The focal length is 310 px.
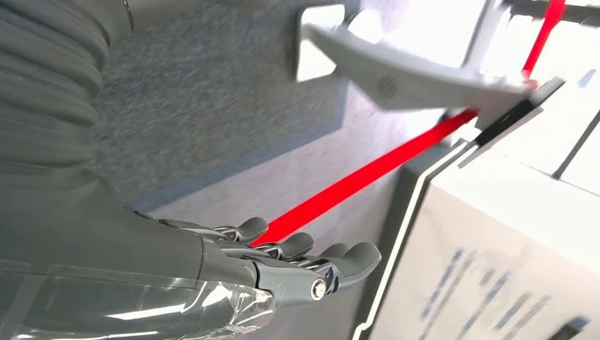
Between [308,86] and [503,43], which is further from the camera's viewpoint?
[503,43]

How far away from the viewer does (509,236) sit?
98.46 inches

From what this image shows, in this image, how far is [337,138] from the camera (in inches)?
82.63

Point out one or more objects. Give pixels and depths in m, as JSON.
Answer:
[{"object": "grey kiosk stand", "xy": [404, 71], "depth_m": 1.119}]

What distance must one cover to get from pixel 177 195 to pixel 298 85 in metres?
0.820

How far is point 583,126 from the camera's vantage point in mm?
2651

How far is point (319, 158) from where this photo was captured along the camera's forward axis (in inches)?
81.67

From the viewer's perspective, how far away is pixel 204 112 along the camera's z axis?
4.291 ft

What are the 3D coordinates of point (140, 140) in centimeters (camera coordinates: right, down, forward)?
(-61.8, -12.9, 117.9)

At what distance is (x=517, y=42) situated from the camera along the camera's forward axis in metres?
2.734

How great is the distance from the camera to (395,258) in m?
3.603

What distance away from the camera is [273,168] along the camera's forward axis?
180.7 centimetres

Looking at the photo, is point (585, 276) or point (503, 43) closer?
point (585, 276)

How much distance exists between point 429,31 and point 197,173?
76.23 inches

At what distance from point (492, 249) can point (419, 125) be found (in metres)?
1.288

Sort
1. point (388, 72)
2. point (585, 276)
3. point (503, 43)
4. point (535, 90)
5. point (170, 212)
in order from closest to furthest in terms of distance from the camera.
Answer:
point (535, 90) → point (388, 72) → point (170, 212) → point (585, 276) → point (503, 43)

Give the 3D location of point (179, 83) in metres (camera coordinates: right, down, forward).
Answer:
(-0.462, -0.345, 1.167)

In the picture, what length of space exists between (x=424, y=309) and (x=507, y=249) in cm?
133.6
